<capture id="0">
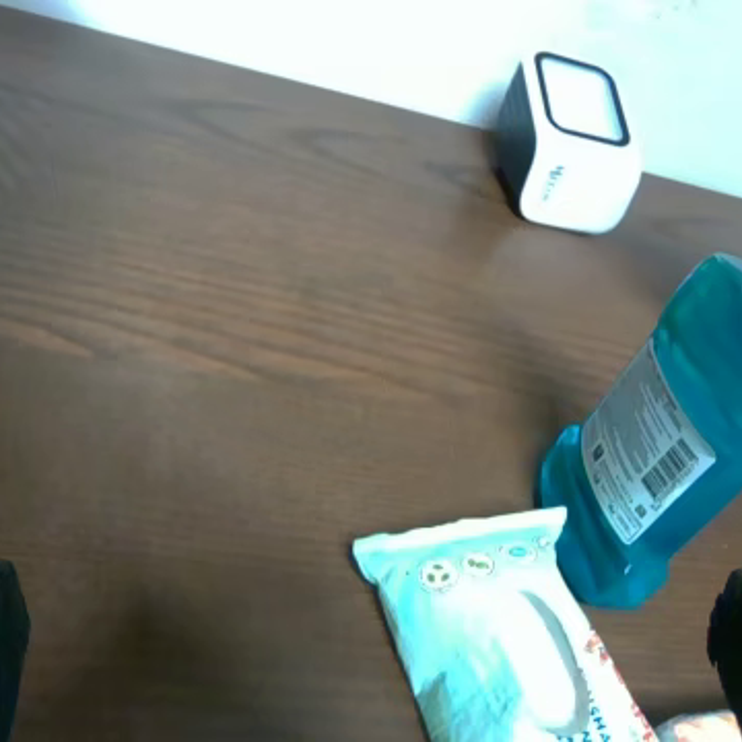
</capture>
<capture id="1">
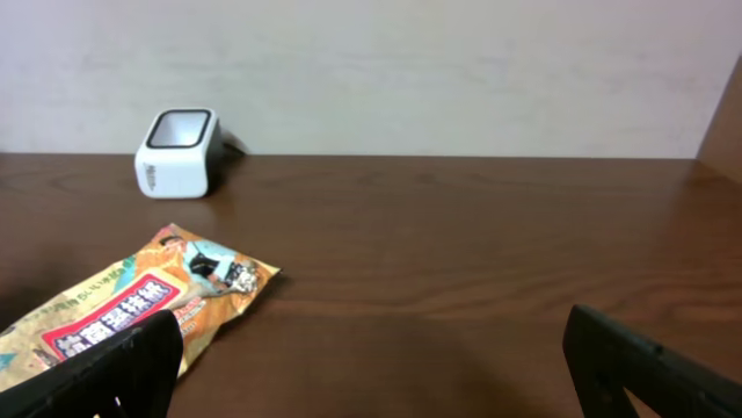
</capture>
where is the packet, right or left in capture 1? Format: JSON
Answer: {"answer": "left"}
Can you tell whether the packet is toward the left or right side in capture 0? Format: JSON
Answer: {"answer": "right"}
